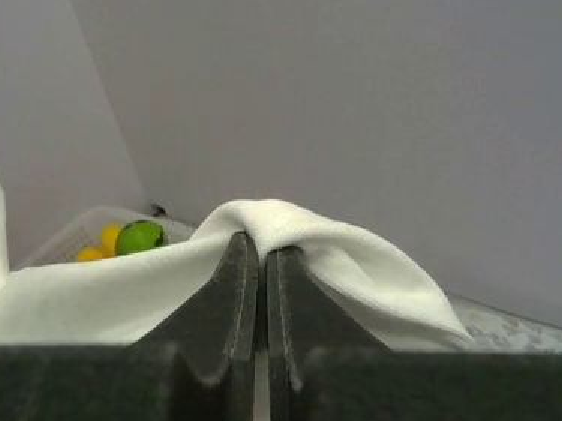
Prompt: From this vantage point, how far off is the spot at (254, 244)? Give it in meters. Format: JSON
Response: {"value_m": 0.133}

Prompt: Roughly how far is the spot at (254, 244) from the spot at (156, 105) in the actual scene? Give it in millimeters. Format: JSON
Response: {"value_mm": 917}

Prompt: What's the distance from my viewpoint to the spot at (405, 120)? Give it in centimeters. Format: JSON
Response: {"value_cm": 75.8}

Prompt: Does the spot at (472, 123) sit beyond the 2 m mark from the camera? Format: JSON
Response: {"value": false}

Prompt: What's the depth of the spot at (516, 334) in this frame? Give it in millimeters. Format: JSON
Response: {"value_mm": 802}

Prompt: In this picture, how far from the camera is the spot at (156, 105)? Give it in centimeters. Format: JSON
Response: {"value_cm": 100.6}

